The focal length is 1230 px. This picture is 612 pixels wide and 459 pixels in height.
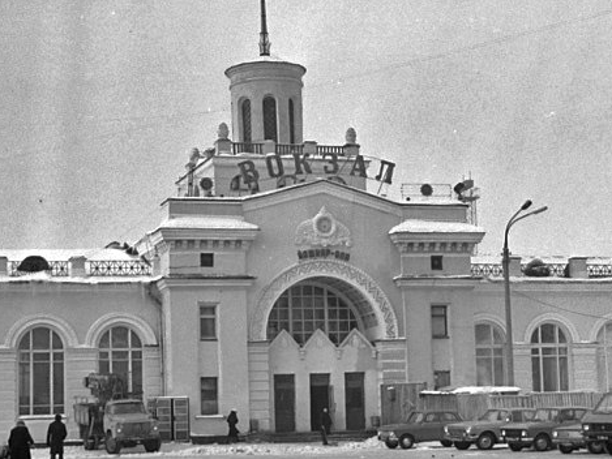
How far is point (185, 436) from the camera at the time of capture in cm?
4184

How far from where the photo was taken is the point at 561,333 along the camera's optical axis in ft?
162

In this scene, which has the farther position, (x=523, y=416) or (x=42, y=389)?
(x=42, y=389)

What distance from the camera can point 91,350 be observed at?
4376 cm

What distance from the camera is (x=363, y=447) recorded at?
1461 inches

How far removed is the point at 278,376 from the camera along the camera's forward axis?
147 ft

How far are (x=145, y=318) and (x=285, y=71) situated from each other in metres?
11.2

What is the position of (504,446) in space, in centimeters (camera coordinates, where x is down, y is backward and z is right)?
(641, -3621, 585)

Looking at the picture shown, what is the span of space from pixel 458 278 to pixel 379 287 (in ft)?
10.1

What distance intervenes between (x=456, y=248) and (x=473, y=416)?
29.6ft

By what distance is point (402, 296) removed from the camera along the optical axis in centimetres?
4561

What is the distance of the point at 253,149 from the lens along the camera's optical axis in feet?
156

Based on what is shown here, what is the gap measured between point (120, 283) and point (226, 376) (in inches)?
205

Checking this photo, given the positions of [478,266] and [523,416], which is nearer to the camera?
[523,416]

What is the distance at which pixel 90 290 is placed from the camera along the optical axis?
4422cm

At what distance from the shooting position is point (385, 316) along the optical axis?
45.2 meters

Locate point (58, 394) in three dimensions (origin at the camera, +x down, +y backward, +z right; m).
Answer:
(5.81, -43.11, -8.73)

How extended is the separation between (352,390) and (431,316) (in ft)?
13.2

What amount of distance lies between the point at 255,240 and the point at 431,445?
36.0 feet

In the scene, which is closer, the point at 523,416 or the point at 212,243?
the point at 523,416

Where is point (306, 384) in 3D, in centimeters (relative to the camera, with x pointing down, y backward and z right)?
(567, -4505, 0)
